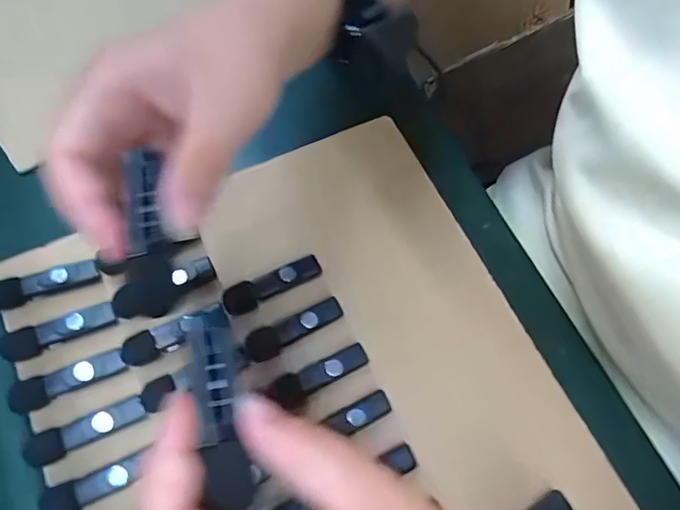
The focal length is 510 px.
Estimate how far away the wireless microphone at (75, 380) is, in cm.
29.5
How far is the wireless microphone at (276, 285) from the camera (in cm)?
32.6
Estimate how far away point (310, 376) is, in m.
0.304
